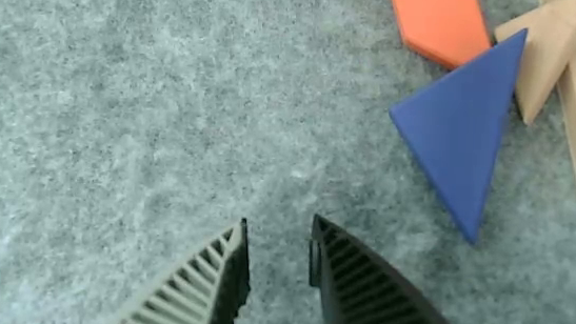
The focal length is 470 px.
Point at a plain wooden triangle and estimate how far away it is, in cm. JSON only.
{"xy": [558, 24], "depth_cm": 14.4}
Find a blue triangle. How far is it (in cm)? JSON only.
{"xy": [450, 124], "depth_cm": 14.4}
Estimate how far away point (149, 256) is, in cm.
15.1
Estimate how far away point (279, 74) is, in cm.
16.3
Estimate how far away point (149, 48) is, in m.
0.167
